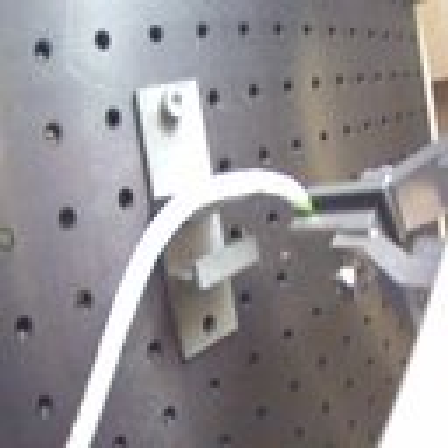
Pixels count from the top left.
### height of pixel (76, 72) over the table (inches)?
0.0 inches

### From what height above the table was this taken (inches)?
5.5 inches

